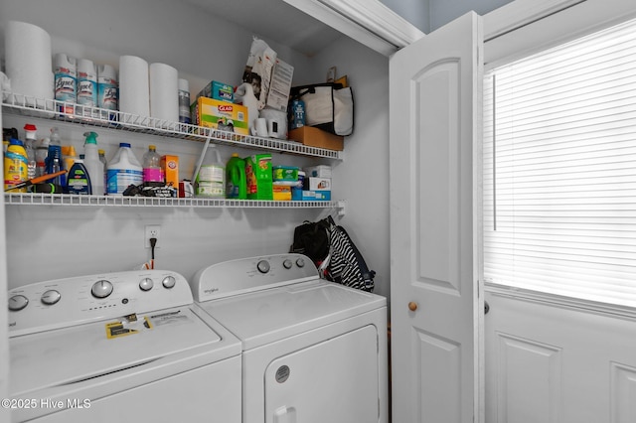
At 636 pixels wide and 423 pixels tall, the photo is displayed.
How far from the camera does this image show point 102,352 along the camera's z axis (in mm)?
1062

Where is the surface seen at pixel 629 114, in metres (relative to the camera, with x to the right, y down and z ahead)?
(1.20, -0.37, 1.21)

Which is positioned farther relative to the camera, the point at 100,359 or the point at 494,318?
the point at 494,318

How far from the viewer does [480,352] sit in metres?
1.34

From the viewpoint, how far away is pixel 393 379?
1680 millimetres

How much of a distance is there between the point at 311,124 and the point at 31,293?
1.69 m

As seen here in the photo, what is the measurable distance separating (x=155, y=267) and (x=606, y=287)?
7.02 feet

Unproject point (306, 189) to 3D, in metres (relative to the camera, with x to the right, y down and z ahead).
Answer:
(-0.08, -0.16, 2.25)

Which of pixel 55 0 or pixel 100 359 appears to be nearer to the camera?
pixel 100 359

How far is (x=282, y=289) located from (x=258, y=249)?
0.41 metres

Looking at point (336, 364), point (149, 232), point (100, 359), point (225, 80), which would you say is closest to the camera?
point (100, 359)

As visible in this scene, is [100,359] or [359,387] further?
[359,387]

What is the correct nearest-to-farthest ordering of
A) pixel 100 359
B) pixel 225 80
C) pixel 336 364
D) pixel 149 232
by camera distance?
pixel 100 359 → pixel 336 364 → pixel 149 232 → pixel 225 80

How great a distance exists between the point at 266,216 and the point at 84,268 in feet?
3.50

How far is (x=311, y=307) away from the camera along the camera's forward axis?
1558mm

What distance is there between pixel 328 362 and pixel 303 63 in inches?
86.0

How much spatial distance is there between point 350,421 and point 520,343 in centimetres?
90

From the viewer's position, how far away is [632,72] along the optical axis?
120 cm

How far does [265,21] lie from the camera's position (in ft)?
6.82

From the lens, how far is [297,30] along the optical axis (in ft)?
7.18

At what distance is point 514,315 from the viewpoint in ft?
5.02

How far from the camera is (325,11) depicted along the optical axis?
1.30 metres

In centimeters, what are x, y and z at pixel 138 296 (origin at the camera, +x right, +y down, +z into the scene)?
(-83, 39, 146)
